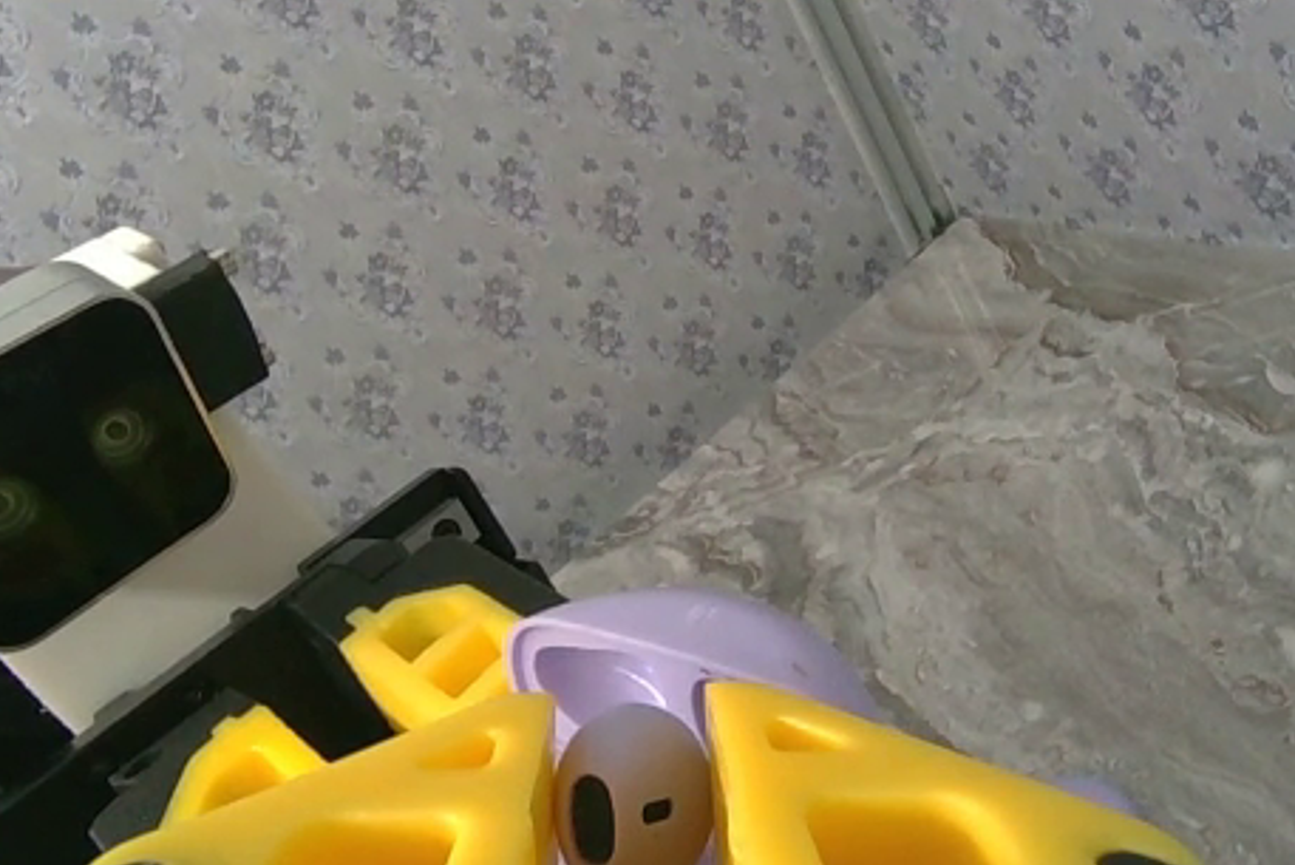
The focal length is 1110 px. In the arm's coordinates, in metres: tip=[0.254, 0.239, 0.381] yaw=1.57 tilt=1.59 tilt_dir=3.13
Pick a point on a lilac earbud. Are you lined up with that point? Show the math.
Lilac earbud: at (636, 809)
Spot straight below the gripper: below the image
Gap right in the image ≈ 0.003 m
Gap up in the image ≈ -0.013 m, after correcting for the viewing angle (in raw pixels, the point is above the landing spot)
Image right, in the arm's axes = (cos(yaw), sin(yaw)) = (cos(1.57), sin(1.57)) = (0.001, 1.000)
Image up, in the arm's axes = (-sin(yaw), cos(yaw)) = (-1.000, 0.001)
Move = gap right · image right + gap up · image up = 0.003 · (0.001, 1.000) + (-0.013) · (-1.000, 0.001) = (0.013, 0.003) m
Goal = tip + move = (0.254, 0.239) + (0.013, 0.003) = (0.267, 0.242) m
Distance to move = √(0.013² + 0.003²) = 0.013 m
Lined up (within 0.02 m)? 0.013 < 0.02, so yes
